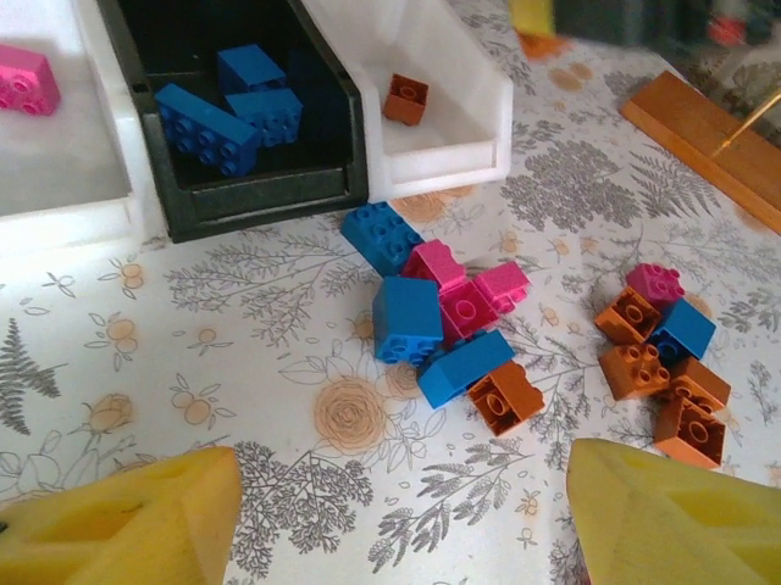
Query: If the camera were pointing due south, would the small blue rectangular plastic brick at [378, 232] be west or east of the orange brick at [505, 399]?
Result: East
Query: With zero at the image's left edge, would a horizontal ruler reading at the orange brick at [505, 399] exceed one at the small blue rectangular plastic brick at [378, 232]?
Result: Yes
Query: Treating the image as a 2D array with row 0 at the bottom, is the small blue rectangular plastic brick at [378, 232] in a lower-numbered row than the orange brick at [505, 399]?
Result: No
